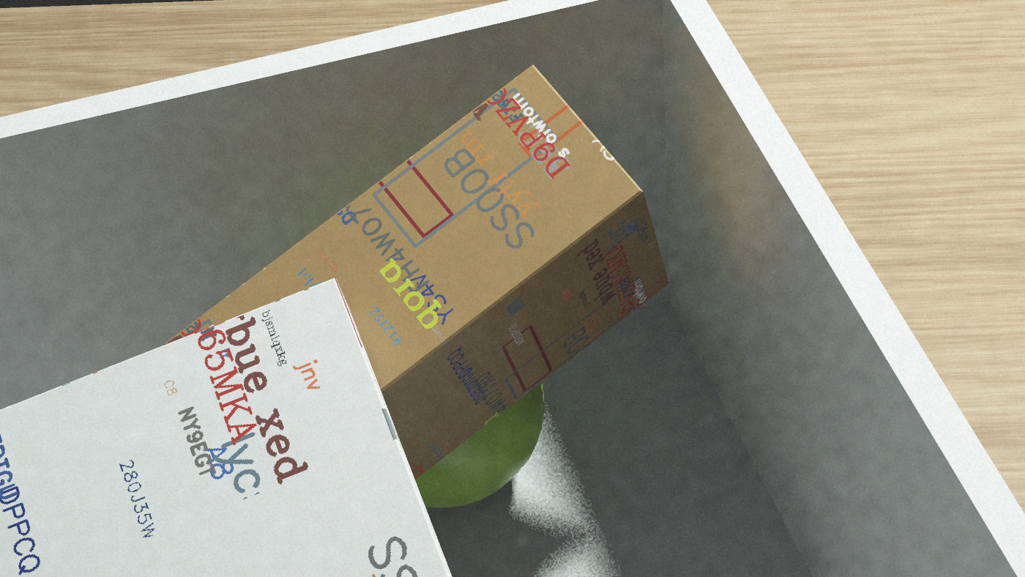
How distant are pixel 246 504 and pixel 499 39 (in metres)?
0.240

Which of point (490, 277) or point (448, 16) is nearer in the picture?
point (490, 277)

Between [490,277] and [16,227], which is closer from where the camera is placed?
[490,277]

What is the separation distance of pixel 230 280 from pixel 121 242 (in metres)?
0.050

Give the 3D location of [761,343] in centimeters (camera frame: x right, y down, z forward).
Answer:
(9.4, 2.1, 90.9)

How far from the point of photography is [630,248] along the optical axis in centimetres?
84.7

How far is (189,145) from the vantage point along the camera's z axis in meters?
0.908

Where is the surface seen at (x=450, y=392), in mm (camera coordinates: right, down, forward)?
(-22, 36, 844)

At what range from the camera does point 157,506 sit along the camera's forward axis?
2.512 feet

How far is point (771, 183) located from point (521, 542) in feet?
0.620

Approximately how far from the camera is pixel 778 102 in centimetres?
113.7

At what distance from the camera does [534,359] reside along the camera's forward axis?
872 mm

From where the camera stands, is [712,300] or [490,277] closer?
[490,277]

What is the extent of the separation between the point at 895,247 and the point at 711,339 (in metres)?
0.121

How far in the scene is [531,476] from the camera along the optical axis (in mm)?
967

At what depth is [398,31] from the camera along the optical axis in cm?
91.3

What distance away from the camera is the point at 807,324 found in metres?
0.845
